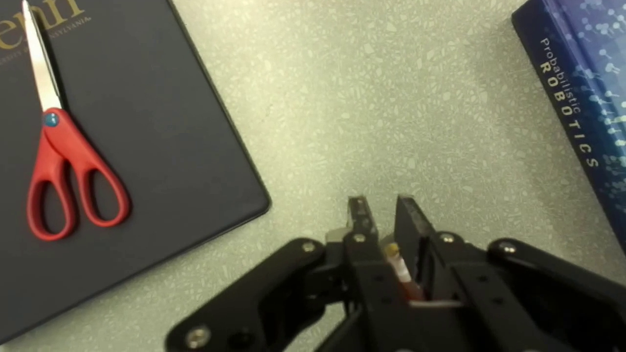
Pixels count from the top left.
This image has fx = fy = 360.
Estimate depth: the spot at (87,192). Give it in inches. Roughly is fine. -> 10 inches.
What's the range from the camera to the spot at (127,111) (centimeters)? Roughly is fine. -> 27 centimeters.
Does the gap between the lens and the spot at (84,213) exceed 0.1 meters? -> Yes.
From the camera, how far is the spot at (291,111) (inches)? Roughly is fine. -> 11 inches.
